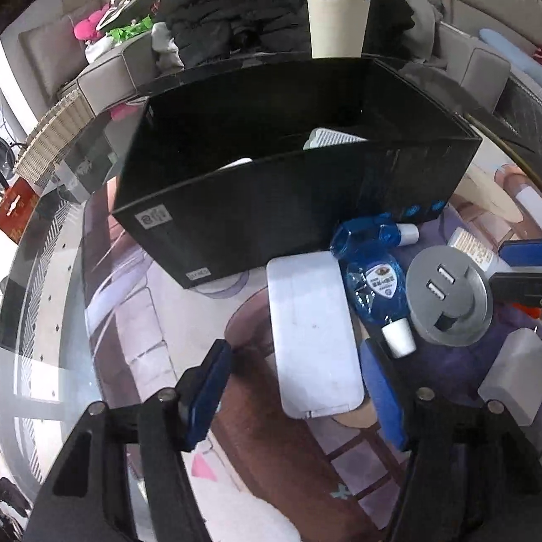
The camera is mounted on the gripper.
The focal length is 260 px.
A straight line from the black box located at [209, 222] to the white case located at [319, 379] would be 3.4 in long.
The white case located at [319, 379] measures 1.6 in across.
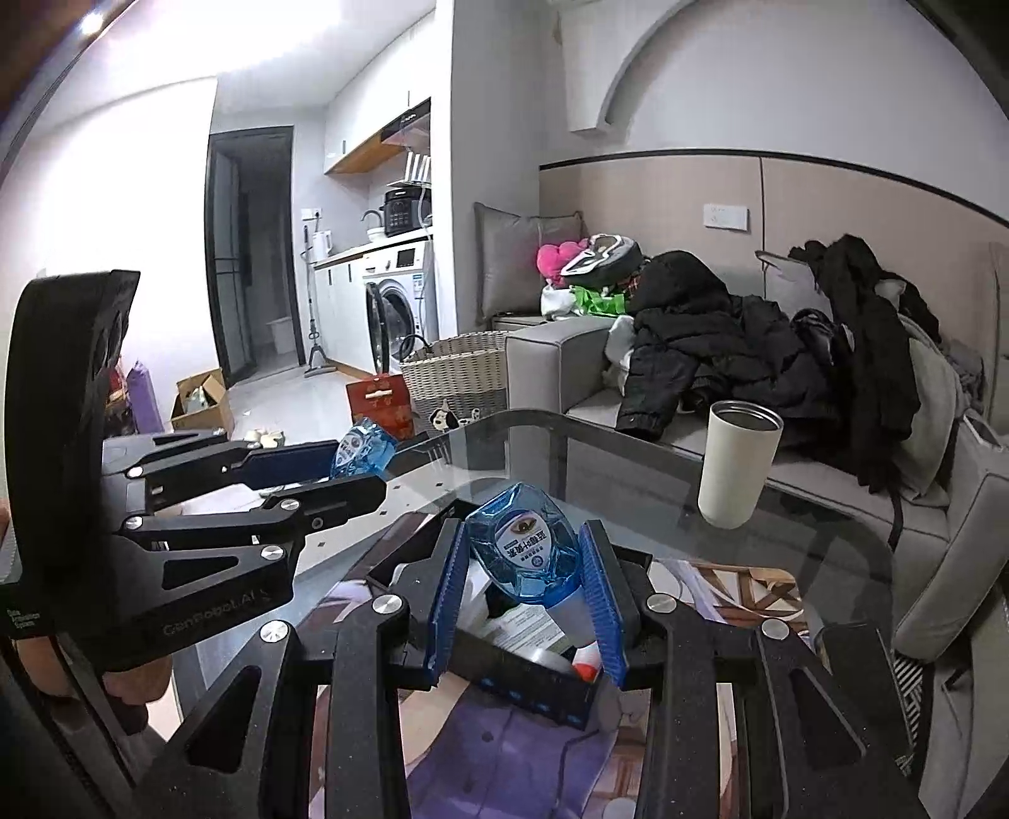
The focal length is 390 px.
The white label located at [523, 538] measures 0.7 in across.
